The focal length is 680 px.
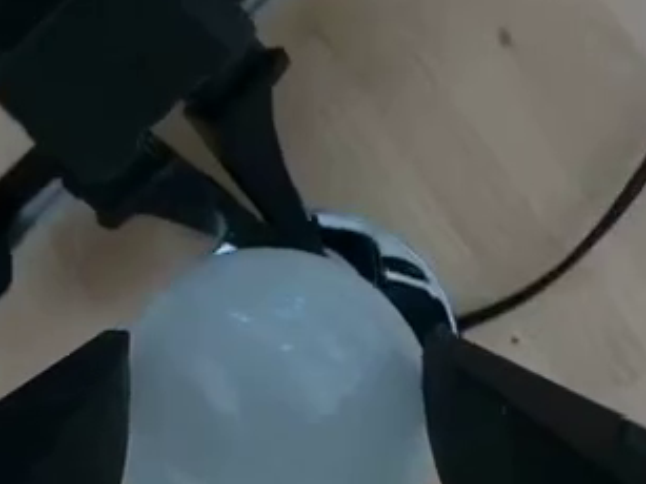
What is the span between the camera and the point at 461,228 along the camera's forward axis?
252mm

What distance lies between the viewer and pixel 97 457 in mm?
80

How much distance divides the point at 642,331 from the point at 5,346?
0.23 meters

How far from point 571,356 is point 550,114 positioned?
8.4 centimetres

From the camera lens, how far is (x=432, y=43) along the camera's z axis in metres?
0.25

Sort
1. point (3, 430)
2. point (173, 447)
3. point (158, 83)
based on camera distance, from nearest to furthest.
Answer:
point (3, 430)
point (173, 447)
point (158, 83)

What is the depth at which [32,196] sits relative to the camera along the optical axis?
0.574ft

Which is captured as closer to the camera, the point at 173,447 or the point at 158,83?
the point at 173,447

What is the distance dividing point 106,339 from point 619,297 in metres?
0.20

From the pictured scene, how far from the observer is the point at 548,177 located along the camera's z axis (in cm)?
25.2

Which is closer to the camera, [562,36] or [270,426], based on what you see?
[270,426]

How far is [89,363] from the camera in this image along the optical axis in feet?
0.29

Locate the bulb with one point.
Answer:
(268,409)

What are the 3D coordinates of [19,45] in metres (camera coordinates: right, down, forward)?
(-0.055, -0.036, 0.117)

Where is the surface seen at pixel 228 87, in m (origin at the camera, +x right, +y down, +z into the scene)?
(-0.026, -0.041, 0.180)

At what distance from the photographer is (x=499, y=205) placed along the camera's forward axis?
0.827 feet

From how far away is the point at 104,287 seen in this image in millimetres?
251

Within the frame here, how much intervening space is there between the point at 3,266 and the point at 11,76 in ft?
0.21
